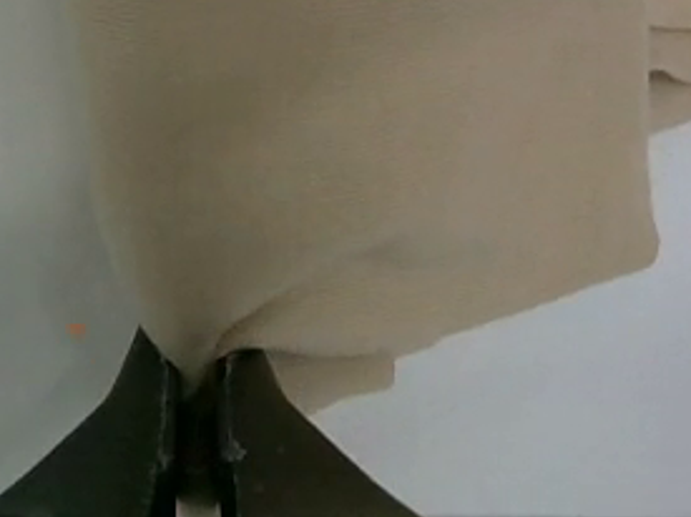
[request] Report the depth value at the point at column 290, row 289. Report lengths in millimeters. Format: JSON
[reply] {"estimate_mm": 154}
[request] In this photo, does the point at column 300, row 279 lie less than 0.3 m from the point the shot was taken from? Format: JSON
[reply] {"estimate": true}
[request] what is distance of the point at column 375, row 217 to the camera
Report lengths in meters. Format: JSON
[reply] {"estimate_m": 0.162}
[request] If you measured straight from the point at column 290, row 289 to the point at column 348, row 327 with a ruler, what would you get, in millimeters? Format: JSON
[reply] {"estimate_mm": 17}
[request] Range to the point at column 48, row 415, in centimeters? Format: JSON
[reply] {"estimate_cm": 15.3}
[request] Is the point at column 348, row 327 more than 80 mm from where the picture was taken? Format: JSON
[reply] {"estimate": true}
